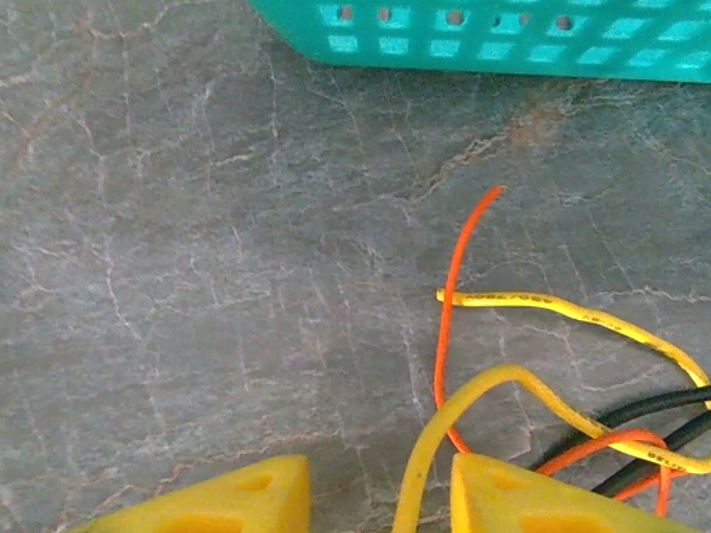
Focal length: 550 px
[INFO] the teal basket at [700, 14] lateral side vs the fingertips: Right
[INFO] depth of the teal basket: 91 mm
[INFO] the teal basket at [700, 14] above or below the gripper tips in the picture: Above
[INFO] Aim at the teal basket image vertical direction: Up
